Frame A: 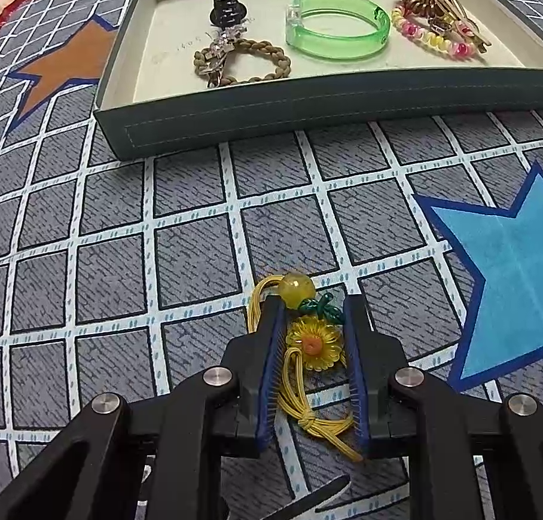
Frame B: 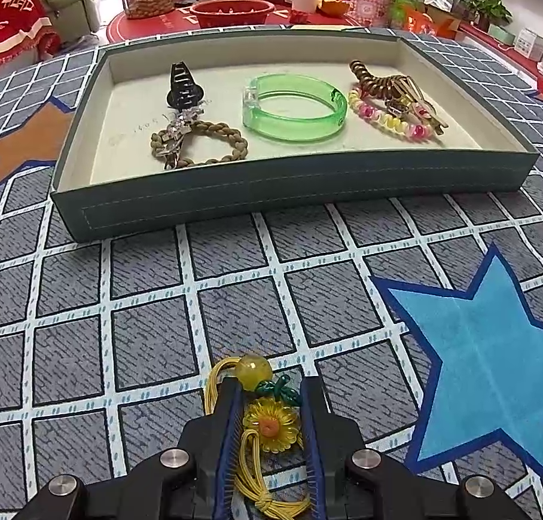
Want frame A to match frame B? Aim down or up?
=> up
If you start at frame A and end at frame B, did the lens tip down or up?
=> up
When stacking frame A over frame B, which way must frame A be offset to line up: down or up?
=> down
